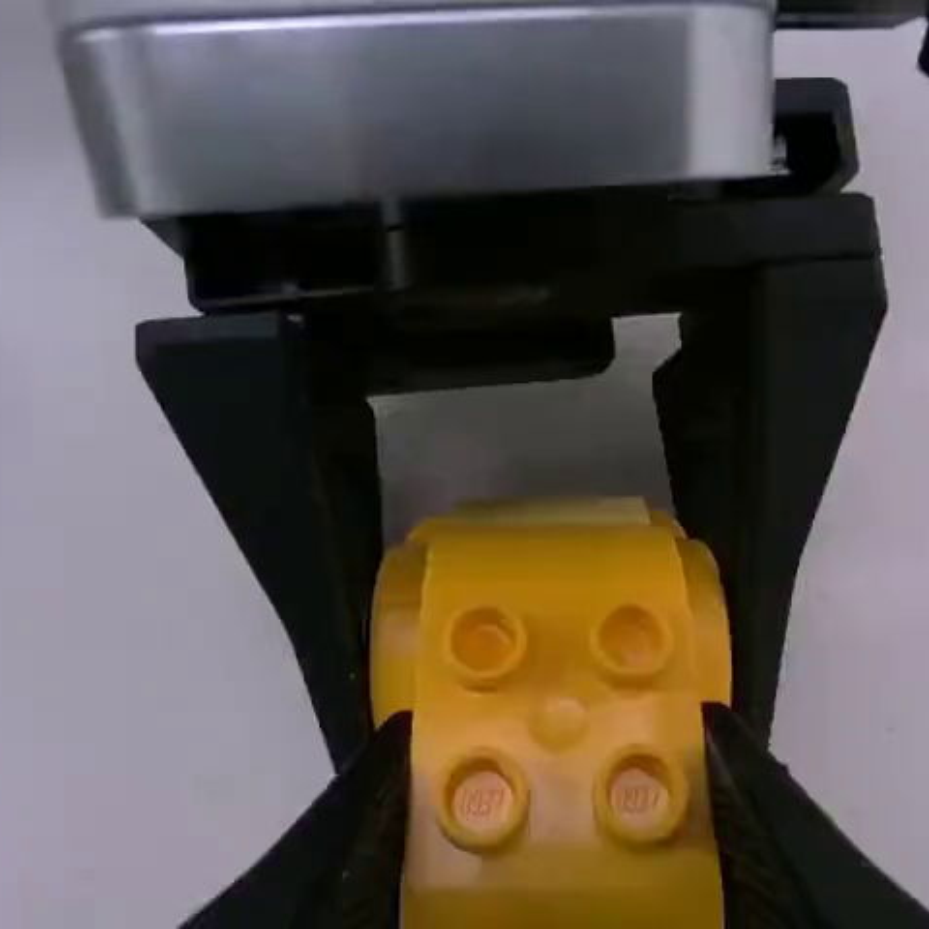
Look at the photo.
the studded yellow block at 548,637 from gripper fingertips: 1.6 cm
